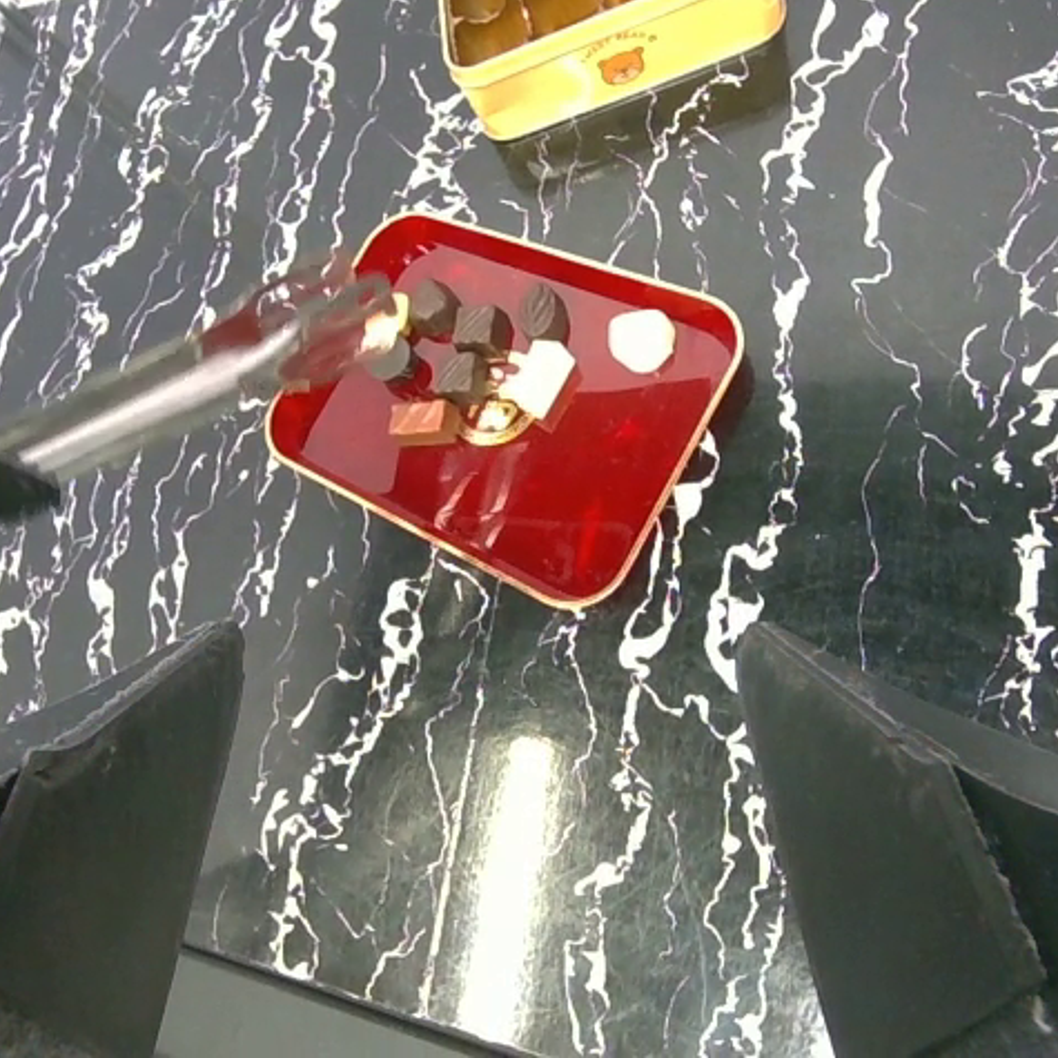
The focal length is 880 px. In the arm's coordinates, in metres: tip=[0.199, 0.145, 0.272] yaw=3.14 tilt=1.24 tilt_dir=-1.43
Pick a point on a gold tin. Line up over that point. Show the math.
Gold tin: at (662, 34)
Going straight down, the gripper lands at: (735, 763)
Offset right in the picture ≈ 0.007 m, ignoring height (the point only appears left of the landing spot because of the viewpoint)
Offset up in the picture ≈ 0.374 m
Picture right, in the arm's axes = (cos(yaw), sin(yaw)) = (cos(3.14), sin(3.14)) = (-1.000, 0.002)
Picture up, in the arm's axes = (-sin(yaw), cos(yaw)) = (-0.002, -1.000)
Move = offset right × picture right + offset up × picture up = 0.007 × (-1.000, 0.002) + 0.374 × (-0.002, -1.000) = (-0.008, -0.374) m
Goal = tip + move = (0.199, 0.145) + (-0.008, -0.374) = (0.191, -0.229) m
Length of the move = √((-0.008)² + (-0.374)²) = 0.374 m
Lined up to begin with (within 0.02 m)? 0.374 ≥ 0.02, so no
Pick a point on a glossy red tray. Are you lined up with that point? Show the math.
Glossy red tray: at (555, 511)
Going straight down, the gripper lands at: (735, 763)
Offset right in the picture ≈ -0.075 m
Offset up in the picture ≈ 0.127 m
Picture right, in the arm's axes = (cos(yaw), sin(yaw)) = (cos(3.14), sin(3.14)) = (-1.000, 0.002)
Picture up, in the arm's axes = (-sin(yaw), cos(yaw)) = (-0.002, -1.000)
Move = offset right × picture right + offset up × picture up = -0.075 × (-1.000, 0.002) + 0.127 × (-0.002, -1.000) = (0.075, -0.127) m
Goal = tip + move = (0.199, 0.145) + (0.075, -0.127) = (0.274, 0.018) m
Length of the move = √(0.075² + (-0.127)²) = 0.147 m
Lined up (within 0.02 m)? 0.147 ≥ 0.02, so no
